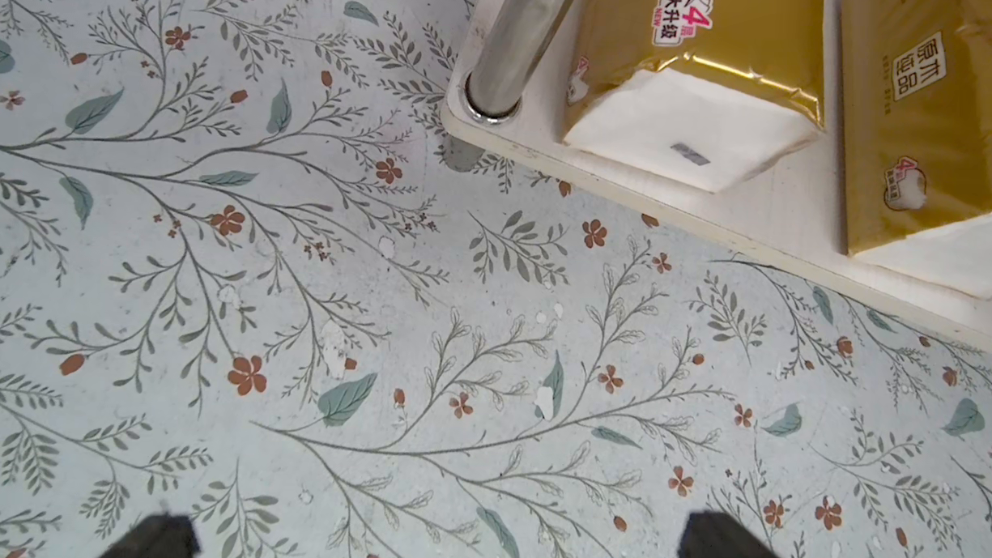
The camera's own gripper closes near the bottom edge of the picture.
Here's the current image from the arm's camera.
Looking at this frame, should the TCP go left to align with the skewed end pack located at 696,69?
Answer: No
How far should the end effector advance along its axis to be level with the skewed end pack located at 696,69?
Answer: 13.7 centimeters
